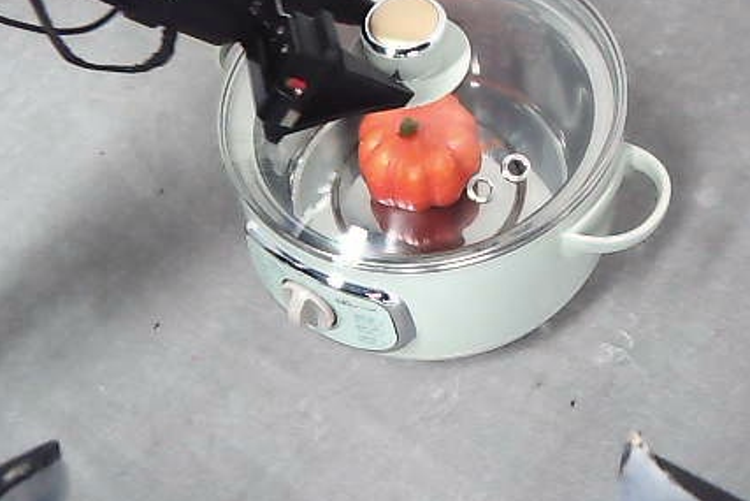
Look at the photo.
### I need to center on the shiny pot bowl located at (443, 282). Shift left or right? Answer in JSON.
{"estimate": "right"}

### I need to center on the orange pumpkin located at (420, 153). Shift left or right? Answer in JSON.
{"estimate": "right"}

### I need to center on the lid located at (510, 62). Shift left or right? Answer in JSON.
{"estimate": "right"}

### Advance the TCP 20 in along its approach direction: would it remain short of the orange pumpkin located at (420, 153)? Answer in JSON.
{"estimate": false}

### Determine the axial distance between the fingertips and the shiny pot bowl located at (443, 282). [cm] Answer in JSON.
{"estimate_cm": 28.7}

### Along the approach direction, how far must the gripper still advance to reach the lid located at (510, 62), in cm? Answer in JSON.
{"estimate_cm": 43.3}

